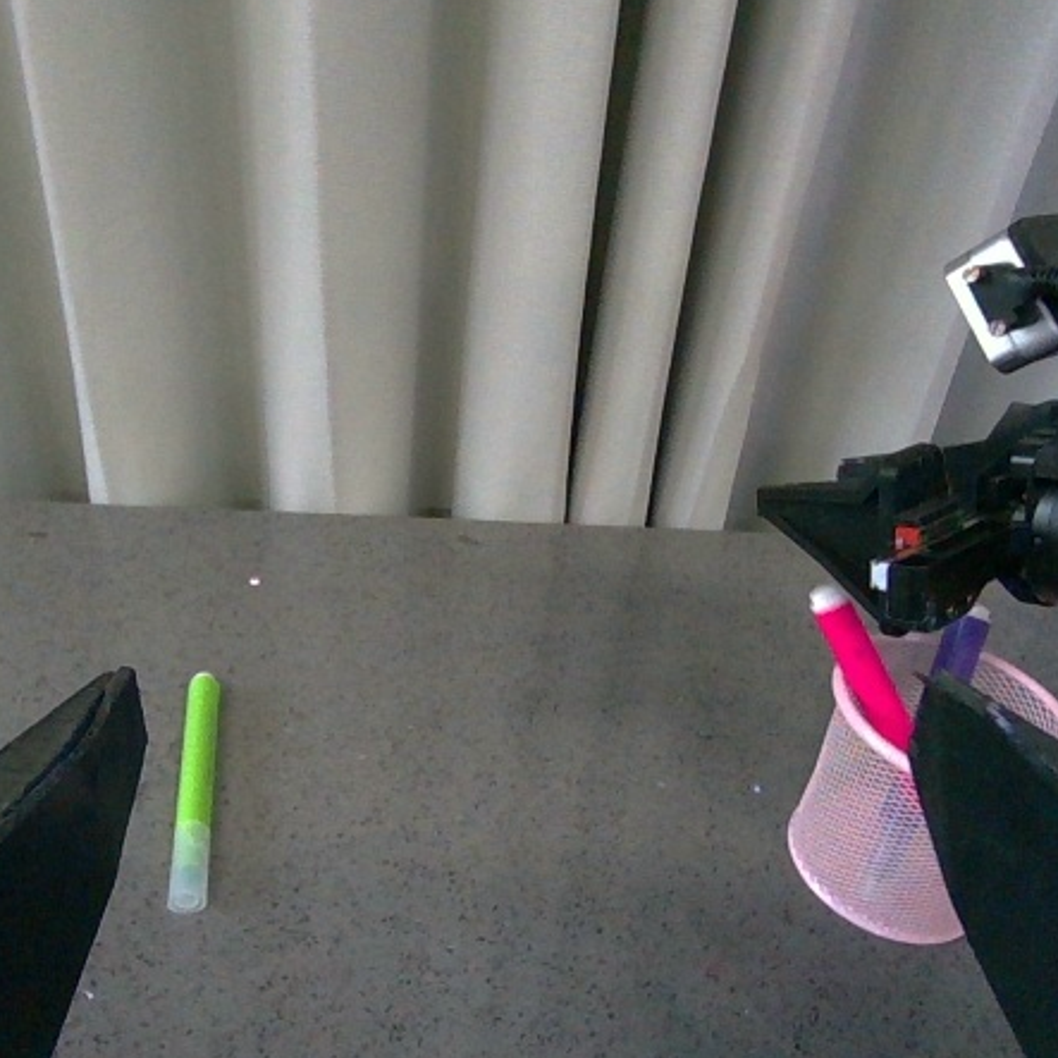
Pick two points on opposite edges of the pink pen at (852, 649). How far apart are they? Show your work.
True size: about 7.1 cm
Endpoints: (820, 586), (904, 749)
Apparent size = sqrt((904 - 820)^2 + (749 - 586)^2) = 183 px
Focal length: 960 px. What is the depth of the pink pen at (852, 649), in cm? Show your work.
Distance from the camera = focal length * true size / apparent size = 960 * 7.1 / 183 = 37.2 cm
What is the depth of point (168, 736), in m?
0.47
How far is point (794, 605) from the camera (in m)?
0.60
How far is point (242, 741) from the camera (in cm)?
47.3
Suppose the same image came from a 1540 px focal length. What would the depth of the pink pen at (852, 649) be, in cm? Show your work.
Distance from the camera = focal length * true size / apparent size = 1540 * 7.1 / 183 = 59.7 cm
